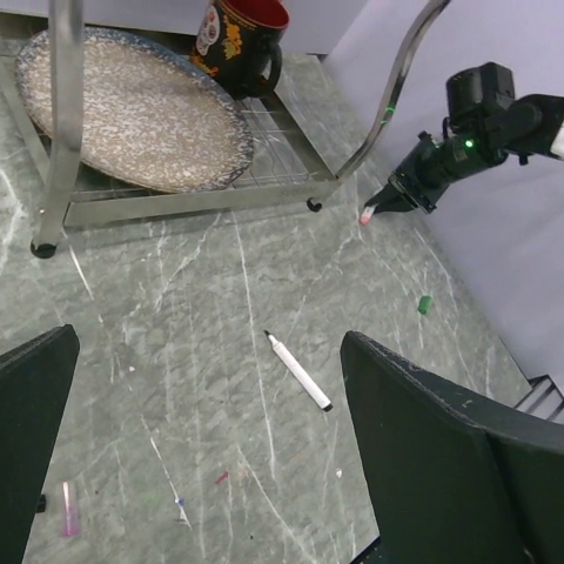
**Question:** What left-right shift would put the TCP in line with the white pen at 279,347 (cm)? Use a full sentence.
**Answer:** The side offset from the fingertips to the white pen at 279,347 works out to 6.2 centimetres right.

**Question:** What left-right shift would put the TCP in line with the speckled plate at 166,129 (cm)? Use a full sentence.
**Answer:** The side offset from the fingertips to the speckled plate at 166,129 works out to 6.9 centimetres left.

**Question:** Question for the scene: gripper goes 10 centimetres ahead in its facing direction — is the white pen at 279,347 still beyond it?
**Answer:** Yes

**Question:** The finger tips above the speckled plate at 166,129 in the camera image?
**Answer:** No.

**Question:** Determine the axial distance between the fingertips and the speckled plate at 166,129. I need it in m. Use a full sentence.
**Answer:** For the fingertips to be even with the speckled plate at 166,129, the arm must advance 0.393 metres.

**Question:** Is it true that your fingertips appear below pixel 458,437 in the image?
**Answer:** No.

